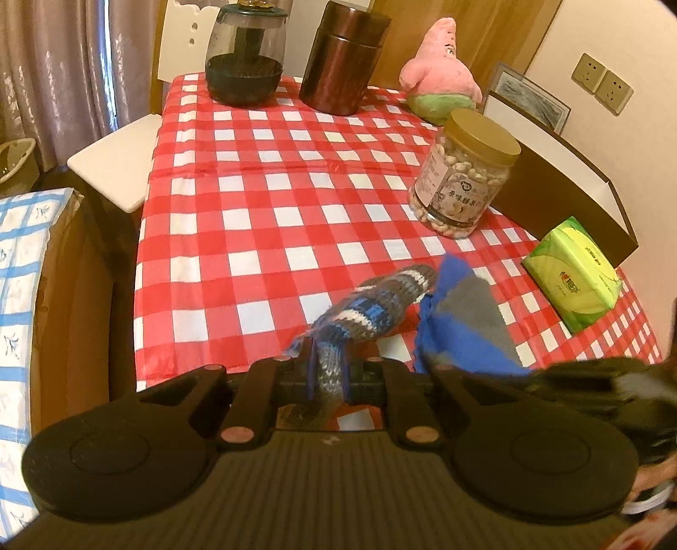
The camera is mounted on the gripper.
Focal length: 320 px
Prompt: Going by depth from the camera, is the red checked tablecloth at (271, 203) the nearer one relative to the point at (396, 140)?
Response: yes

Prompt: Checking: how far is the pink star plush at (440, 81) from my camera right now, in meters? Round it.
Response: It's roughly 0.49 m from the lens.

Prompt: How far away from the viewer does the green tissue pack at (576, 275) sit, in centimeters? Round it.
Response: The camera is 31 cm from the green tissue pack at (576, 275).

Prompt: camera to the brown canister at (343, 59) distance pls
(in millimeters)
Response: It's roughly 419 mm from the lens.

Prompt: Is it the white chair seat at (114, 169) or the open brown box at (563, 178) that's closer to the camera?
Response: Going with the open brown box.

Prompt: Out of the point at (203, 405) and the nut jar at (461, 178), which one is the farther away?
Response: It's the nut jar at (461, 178).

